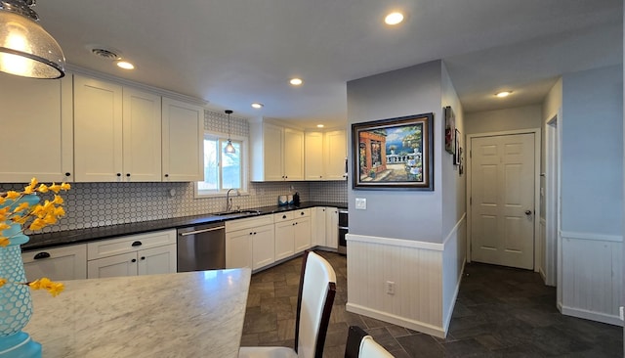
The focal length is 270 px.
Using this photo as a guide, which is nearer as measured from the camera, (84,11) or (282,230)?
(84,11)

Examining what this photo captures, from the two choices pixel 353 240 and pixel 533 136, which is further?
pixel 533 136

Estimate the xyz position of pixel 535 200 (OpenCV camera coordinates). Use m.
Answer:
(3.15, 0.30, 3.75)

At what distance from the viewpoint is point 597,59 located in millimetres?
2320

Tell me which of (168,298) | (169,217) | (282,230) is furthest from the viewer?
(282,230)

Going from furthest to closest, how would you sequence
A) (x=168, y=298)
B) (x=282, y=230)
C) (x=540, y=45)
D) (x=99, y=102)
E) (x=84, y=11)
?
(x=282, y=230) → (x=99, y=102) → (x=540, y=45) → (x=84, y=11) → (x=168, y=298)

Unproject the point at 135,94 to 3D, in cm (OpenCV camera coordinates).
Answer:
(-185, -88, 277)

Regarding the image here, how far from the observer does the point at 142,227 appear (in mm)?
2742

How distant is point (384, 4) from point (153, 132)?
2.62m

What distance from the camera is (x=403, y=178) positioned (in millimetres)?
2414

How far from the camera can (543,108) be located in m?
3.57

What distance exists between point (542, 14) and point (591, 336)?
262cm

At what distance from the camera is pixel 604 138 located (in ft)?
8.07

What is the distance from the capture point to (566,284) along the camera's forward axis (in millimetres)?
2615

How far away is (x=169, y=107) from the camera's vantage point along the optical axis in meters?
3.08

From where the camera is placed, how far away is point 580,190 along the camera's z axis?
255 centimetres

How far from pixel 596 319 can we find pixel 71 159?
5022mm

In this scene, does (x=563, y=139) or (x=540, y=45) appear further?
(x=563, y=139)

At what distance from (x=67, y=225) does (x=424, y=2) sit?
3505 mm

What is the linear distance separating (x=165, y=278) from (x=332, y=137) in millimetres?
4225

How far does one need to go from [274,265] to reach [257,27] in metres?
3.44

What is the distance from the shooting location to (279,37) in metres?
1.89

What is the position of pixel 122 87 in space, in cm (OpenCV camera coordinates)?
(-191, -92, 268)
